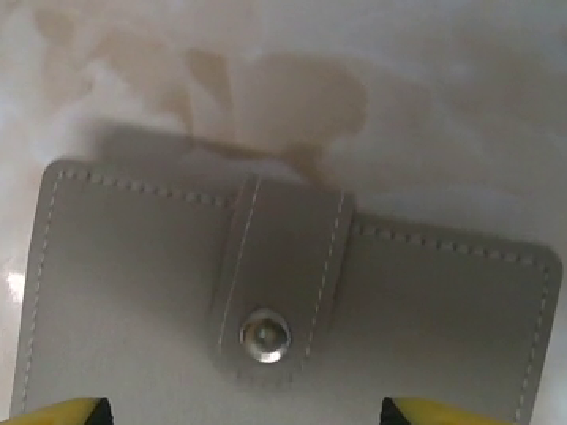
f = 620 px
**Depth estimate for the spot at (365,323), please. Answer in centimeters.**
12.4 cm

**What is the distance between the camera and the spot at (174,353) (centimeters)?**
12.7 cm

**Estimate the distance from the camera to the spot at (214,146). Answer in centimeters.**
13.5 cm

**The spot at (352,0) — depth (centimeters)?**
12.7 cm

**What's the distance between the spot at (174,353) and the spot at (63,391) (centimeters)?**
2.6 cm

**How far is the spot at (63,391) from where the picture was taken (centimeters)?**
13.1 cm

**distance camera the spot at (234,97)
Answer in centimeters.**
13.3 cm

